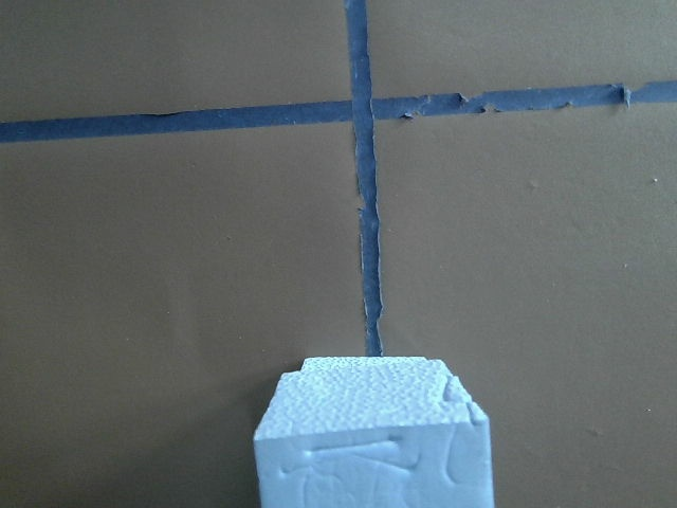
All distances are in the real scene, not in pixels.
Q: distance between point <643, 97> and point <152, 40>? 23.9 cm.
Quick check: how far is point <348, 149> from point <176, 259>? 10.0 cm.
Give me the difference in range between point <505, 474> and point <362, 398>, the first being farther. 7.0 cm.
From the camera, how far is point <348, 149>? 23.9 cm.
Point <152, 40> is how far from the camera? 23.7 cm.
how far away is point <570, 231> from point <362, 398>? 13.8 cm.
